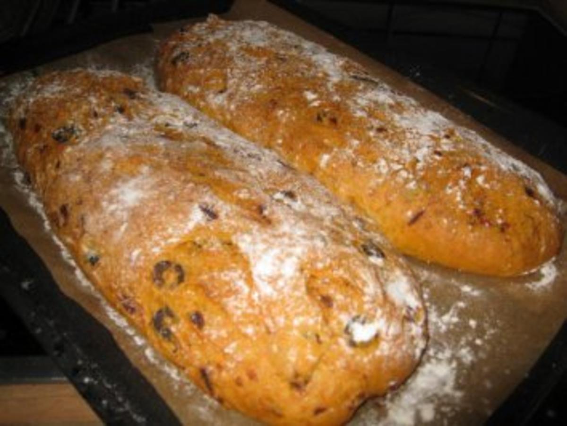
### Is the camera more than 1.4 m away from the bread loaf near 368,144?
No

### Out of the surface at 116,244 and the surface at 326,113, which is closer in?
It looks like the surface at 116,244 is nearer.

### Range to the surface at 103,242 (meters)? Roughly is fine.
Maybe 0.52 m.

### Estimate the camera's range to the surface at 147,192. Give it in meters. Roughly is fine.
Roughly 0.52 m.

